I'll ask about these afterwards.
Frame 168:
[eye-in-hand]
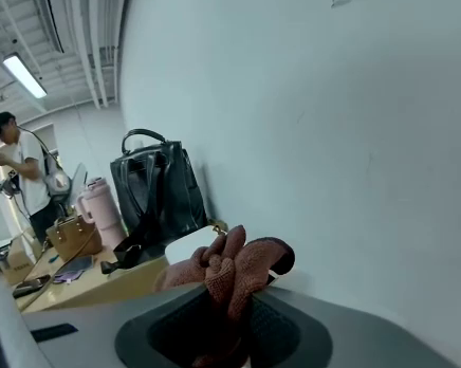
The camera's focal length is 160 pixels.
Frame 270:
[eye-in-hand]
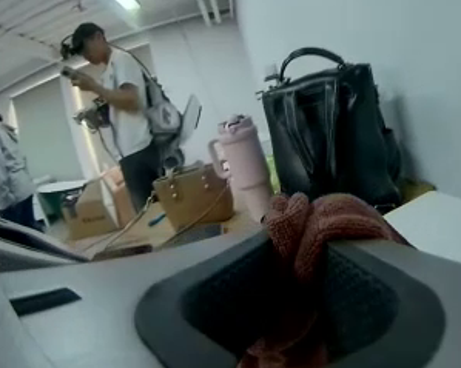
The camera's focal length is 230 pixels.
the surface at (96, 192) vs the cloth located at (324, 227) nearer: cloth located at (324, 227)
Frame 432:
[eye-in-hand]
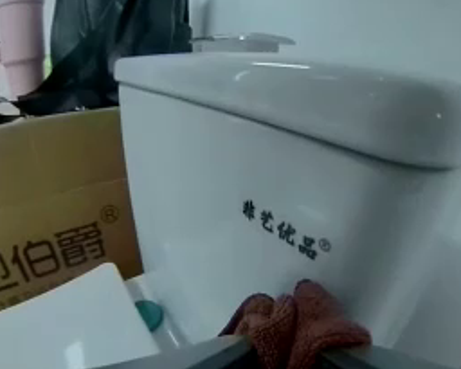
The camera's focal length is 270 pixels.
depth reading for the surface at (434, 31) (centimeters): 19
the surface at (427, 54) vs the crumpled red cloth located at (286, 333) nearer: crumpled red cloth located at (286, 333)
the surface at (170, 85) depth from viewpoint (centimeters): 16
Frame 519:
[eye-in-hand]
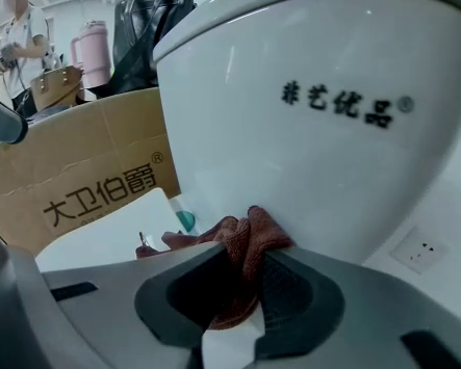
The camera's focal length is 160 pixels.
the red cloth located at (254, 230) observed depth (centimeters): 11
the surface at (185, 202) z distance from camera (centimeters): 35
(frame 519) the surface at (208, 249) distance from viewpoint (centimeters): 10
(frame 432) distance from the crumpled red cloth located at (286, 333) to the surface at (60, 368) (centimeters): 31
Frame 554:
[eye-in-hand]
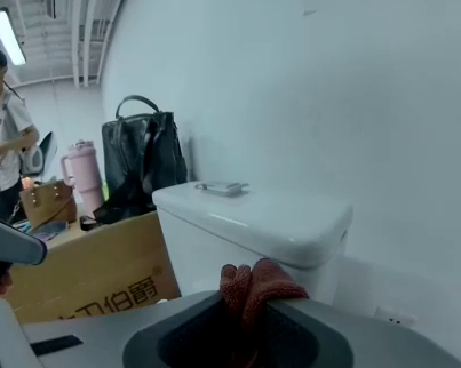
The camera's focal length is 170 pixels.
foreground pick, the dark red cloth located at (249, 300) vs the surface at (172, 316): surface at (172, 316)
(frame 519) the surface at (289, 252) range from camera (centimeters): 9
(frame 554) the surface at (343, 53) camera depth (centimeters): 22
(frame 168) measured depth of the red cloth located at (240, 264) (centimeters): 10
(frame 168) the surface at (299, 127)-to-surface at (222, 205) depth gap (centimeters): 27
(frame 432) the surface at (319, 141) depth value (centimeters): 10
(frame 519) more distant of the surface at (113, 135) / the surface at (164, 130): surface at (164, 130)
